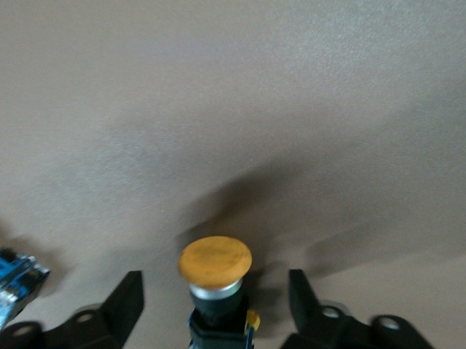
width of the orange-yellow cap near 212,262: 0.04 m
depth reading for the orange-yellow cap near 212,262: 0.14 m
